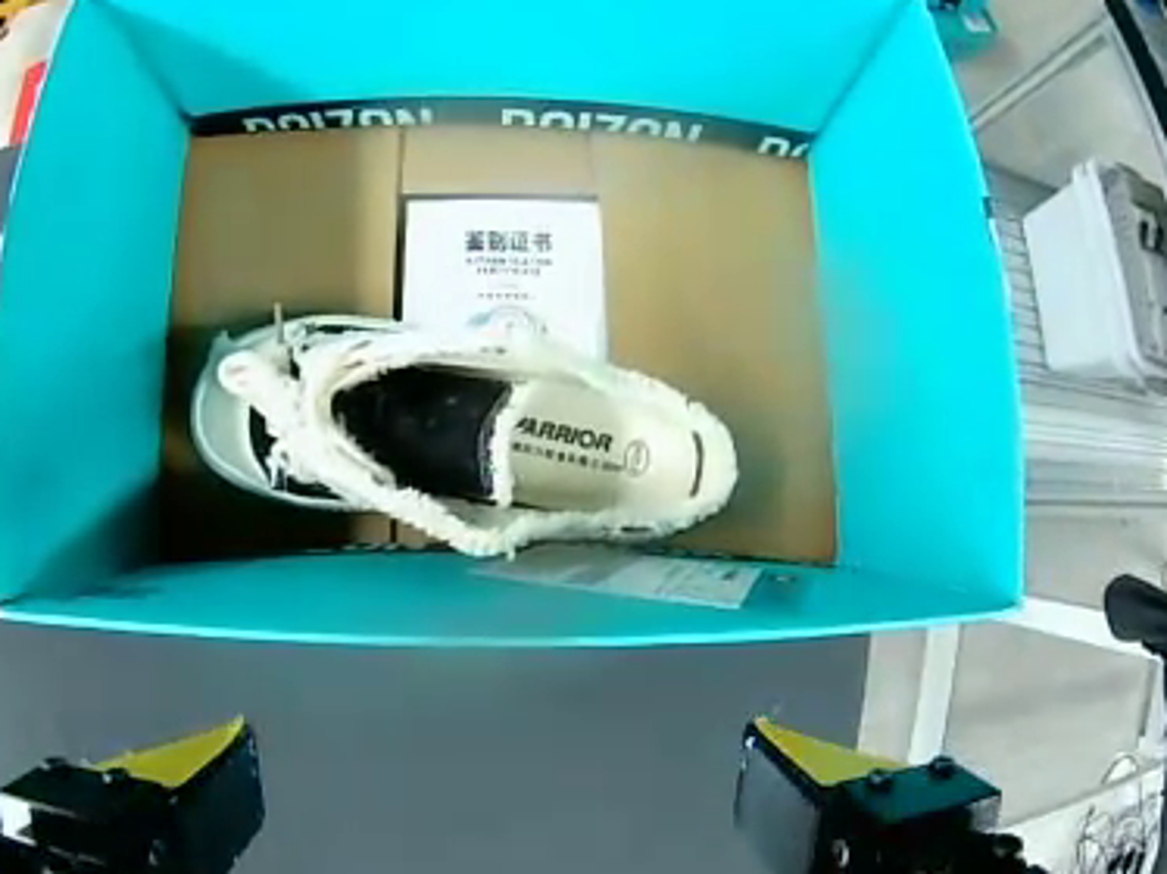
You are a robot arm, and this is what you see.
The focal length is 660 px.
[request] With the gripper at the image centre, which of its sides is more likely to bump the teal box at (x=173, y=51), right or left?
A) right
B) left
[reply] B
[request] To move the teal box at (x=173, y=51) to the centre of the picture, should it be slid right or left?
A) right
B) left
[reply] A
